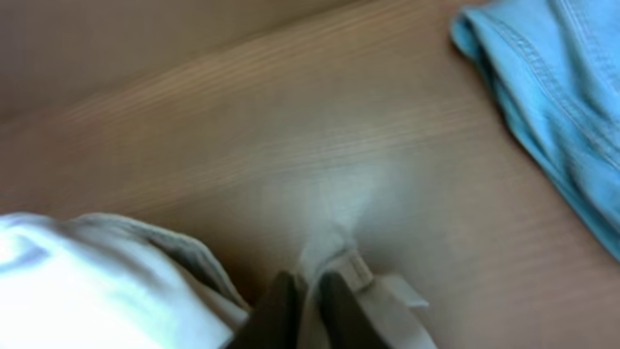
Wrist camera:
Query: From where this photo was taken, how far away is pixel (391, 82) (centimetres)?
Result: 31.4 centimetres
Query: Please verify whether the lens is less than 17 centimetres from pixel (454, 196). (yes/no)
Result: No
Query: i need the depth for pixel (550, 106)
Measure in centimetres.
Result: 24.3 centimetres
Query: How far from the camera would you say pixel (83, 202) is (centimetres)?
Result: 34.4 centimetres
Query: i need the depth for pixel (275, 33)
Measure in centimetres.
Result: 34.6 centimetres
